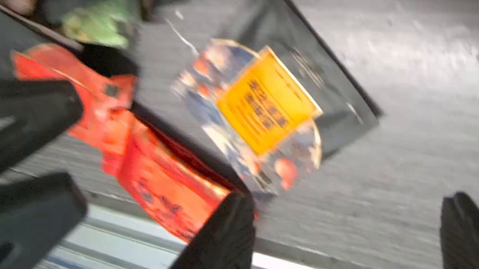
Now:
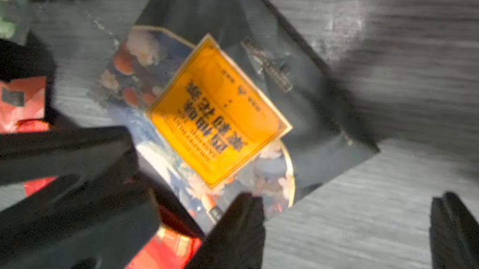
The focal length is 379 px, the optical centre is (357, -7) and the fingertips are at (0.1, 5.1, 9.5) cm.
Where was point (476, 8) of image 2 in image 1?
[438, 36]
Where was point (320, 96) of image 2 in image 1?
[342, 89]
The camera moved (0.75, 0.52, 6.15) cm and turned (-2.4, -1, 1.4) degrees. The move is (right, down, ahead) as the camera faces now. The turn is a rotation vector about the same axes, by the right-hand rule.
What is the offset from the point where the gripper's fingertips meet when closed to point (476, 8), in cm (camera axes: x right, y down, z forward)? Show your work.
Match in image 1: (438, 36)
Lens distortion: small
Corrected for the turn = (438, 36) rotated by (2.4, 1, -1.4) degrees = (445, 18)
Disparity in x = 445 − 476 = -31 px
Pixels from centre = 445 − 357 = 88 px
Depth = (focal length × move right − pixels from centre × move ahead) / disparity = (379 × 0.75 − 88 × 6.15) / (-31) = (284.25 − 541.2) / (-31) = -256.95 / (-31) = 8.3 cm
Right of the camera = (x − centre x) × depth / focal length = (476 − 357) × 8.3 / 379 = 2.6 cm
Down from the camera = (y − centre y) × depth / focal length = (8 − (-7)) × 8.3 / 379 = 0.3 cm
From the fingertips = (right, down, depth) − fingertips = (2.6, 0.3, 8.3) − (0.1, 5.1, 9.5) = (2.5, -4.8, -1.2) cm
Between the fingers? no
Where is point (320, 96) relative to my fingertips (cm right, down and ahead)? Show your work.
Match in image 1: (342, 89)
Lens distortion: small
Corrected for the turn = (342, 89) rotated by (2.4, 1, -1.4) degrees = (351, 72)
Disparity in x = 351 − 320 = 31 px
Pixels from centre = 351 − 357 = -6 px
Depth = (focal length × move right − pixels from centre × move ahead) / disparity = (379 × 0.75 − (-6) × 6.15) / 31 = (284.25 − (-36.9)) / 31 = 321.15 / 31 = 10.4 cm
Right of the camera ≈ -1.0 cm
Down from the camera ≈ 2.6 cm
From the fingertips = (right, down, depth) − fingertips = (-1.0, 2.6, 10.4) − (0.1, 5.1, 9.5) = (-1.1, -2.5, 0.9) cm
Between the fingers? no
